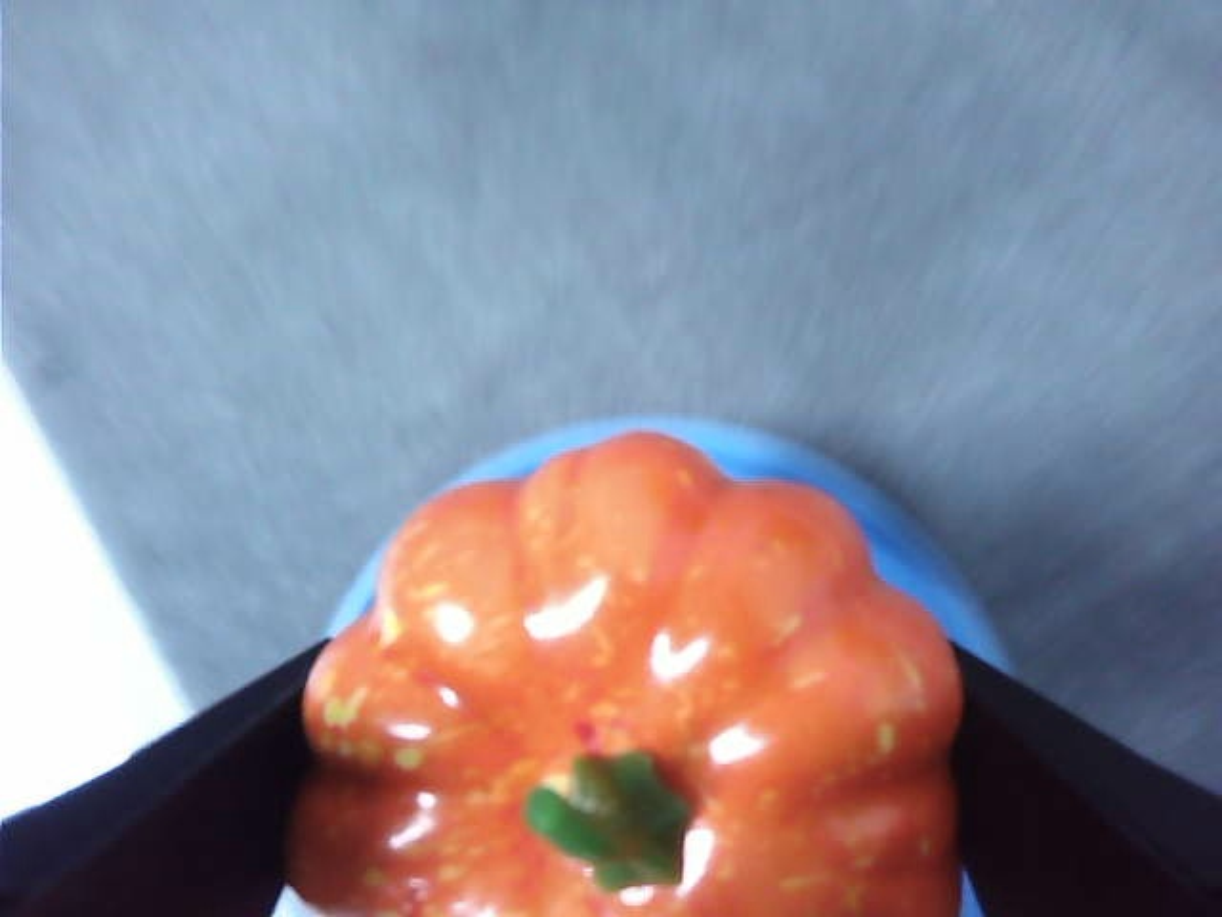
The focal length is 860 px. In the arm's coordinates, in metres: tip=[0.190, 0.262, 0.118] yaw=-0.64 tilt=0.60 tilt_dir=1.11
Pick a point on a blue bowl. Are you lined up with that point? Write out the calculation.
Blue bowl: at (909, 562)
Going straight down, the gripper lands at: (633, 662)
Offset right in the picture: about 0.056 m
Offset up in the picture: about 0.023 m
Picture right, in the arm's axes = (cos(yaw), sin(yaw)) = (cos(-0.64), sin(-0.64)) = (0.802, -0.597)
Picture up, in the arm's axes = (-sin(yaw), cos(yaw)) = (0.597, 0.802)
Move = offset right * picture right + offset up * picture up = 0.056 * (0.802, -0.597) + 0.023 * (0.597, 0.802) = (0.059, -0.015) m
Goal = tip + move = (0.190, 0.262) + (0.059, -0.015) = (0.249, 0.247) m
Length of the move = sqrt(0.059^2 + (-0.015)^2) = 0.061 m
Lined up (within 0.02 m)? 0.061 >= 0.02, so no
